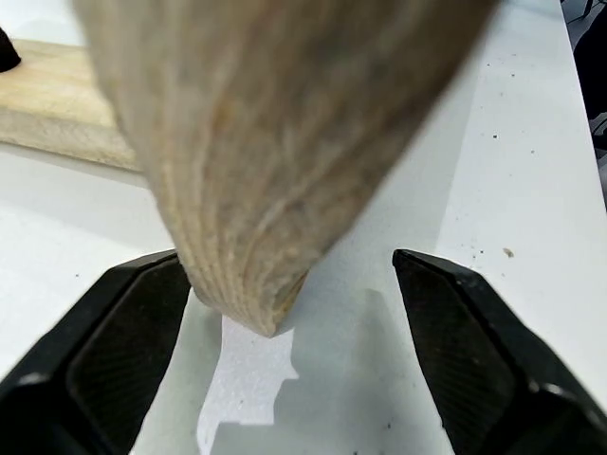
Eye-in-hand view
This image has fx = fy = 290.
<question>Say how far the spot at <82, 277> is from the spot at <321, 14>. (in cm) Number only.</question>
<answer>12.1</answer>
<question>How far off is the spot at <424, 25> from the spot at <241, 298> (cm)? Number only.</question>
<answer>6.5</answer>
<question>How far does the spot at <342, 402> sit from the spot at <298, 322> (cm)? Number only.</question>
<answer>2.8</answer>
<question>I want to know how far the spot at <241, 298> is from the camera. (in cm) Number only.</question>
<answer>7.4</answer>
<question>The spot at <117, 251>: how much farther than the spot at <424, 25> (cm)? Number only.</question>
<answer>7.7</answer>
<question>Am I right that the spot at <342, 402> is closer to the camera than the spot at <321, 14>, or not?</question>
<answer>no</answer>
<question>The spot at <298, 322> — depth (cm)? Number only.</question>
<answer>10.0</answer>
